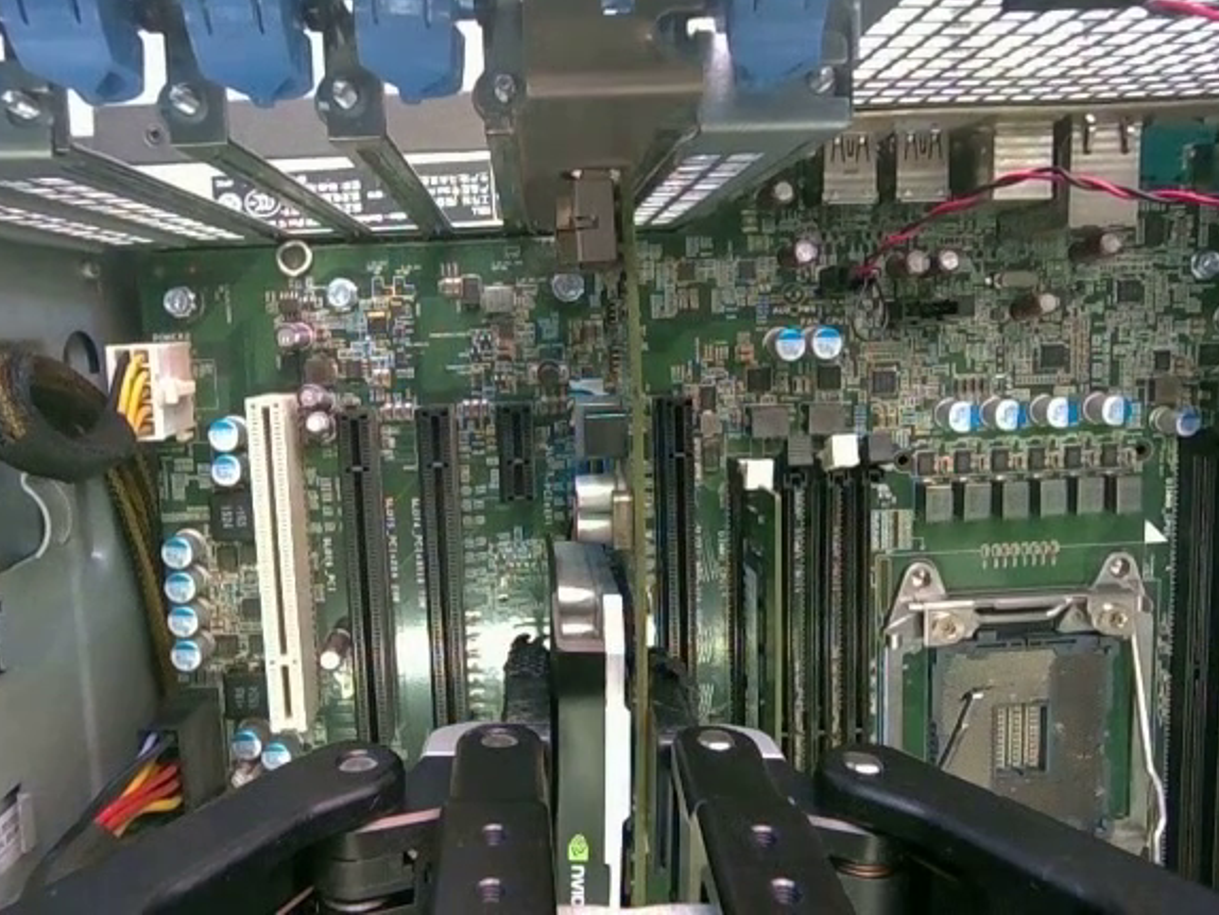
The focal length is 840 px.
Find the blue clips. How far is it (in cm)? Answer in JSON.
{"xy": [234, 24], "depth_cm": 9.2}
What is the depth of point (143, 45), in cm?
10.1
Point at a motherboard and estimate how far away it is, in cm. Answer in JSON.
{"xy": [890, 385], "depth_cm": 22.1}
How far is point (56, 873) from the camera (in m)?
0.169
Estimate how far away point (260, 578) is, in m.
0.210
